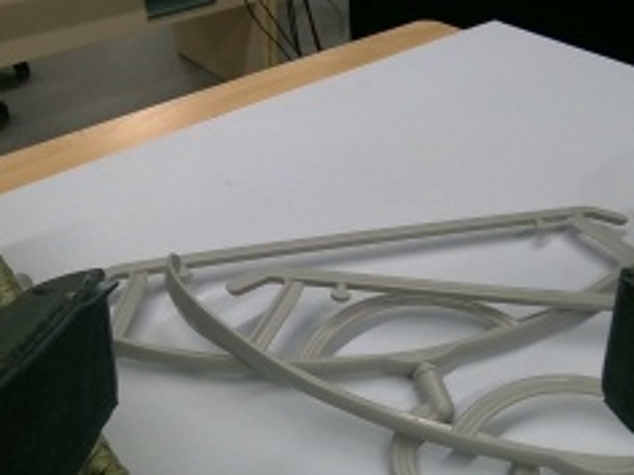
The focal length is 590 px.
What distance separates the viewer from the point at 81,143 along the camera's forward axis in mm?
507

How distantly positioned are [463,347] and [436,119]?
0.268 m

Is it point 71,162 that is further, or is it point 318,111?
point 318,111

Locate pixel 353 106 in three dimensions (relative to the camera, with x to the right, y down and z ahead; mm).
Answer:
(32, -119, 534)

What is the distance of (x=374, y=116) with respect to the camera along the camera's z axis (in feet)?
1.703

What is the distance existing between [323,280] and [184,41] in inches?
78.34

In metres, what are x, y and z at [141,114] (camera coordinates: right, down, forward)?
(-0.168, -0.117, 0.554)

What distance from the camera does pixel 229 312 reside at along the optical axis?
0.330 metres

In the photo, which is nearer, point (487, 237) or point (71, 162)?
point (487, 237)

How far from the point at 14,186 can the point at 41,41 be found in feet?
3.599

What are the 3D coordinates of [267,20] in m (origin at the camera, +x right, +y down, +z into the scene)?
(-0.151, -0.651, 1.769)

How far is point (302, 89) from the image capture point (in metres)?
0.560

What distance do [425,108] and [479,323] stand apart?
0.264 m

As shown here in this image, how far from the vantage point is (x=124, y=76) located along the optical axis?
2.023 meters

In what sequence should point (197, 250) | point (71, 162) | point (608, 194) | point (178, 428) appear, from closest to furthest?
1. point (178, 428)
2. point (197, 250)
3. point (608, 194)
4. point (71, 162)

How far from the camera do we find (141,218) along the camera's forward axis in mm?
398

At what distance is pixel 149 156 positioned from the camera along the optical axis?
1.509 feet

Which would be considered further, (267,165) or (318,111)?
(318,111)

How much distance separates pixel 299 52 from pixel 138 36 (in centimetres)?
77.5

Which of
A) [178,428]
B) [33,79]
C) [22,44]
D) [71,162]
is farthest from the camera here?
[33,79]

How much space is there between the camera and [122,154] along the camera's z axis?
46.4cm

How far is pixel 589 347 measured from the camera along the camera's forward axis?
1.028ft

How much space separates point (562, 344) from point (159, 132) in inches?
14.79
